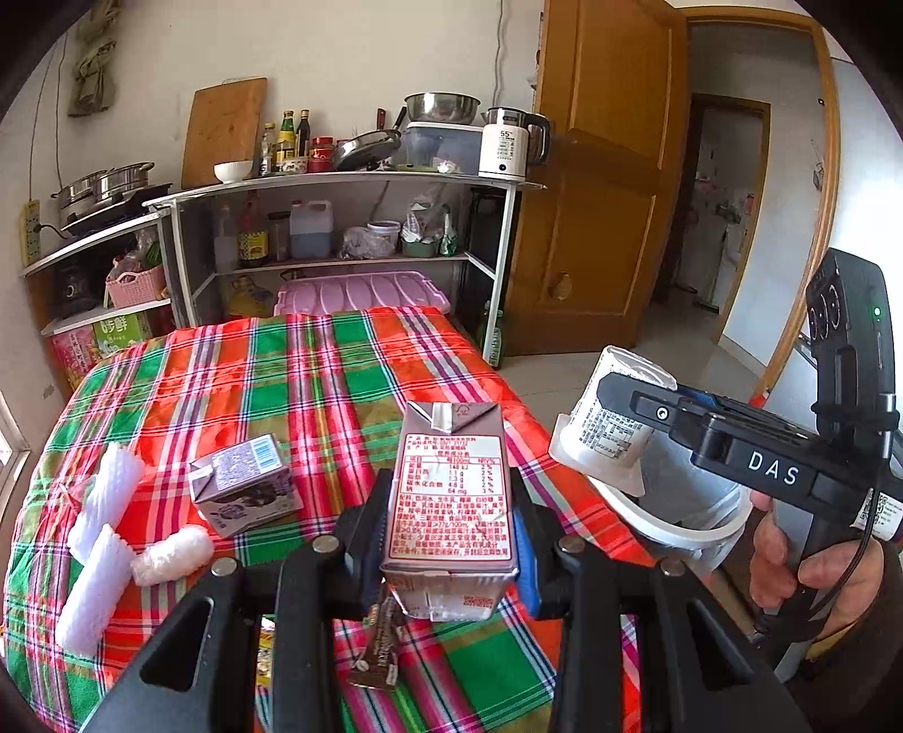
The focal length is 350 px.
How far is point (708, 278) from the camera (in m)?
2.704
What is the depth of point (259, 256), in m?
1.056
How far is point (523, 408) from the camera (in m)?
0.356
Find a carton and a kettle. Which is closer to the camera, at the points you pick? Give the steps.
Carton: pixel (450, 551), depth ~ 8.5 cm
Kettle: pixel (506, 133), depth ~ 79.4 cm
Compare the depths: 8.5 < 79.4
Answer: carton
